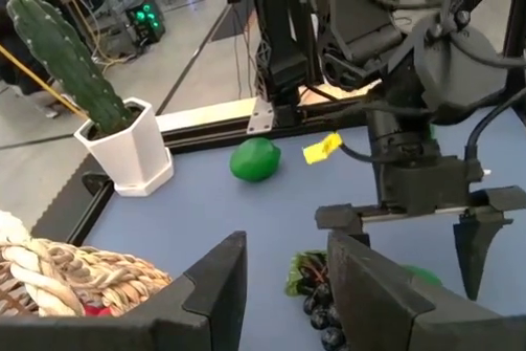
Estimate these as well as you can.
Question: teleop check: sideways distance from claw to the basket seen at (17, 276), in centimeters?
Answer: 8.0 centimeters left

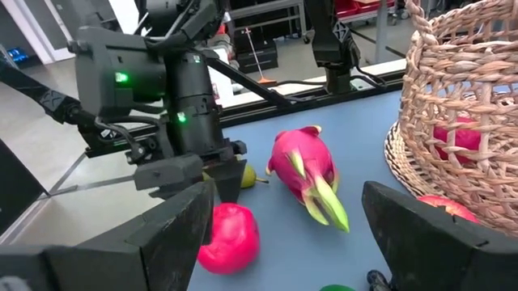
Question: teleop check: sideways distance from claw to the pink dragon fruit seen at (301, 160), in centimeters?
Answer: 4.2 centimeters right

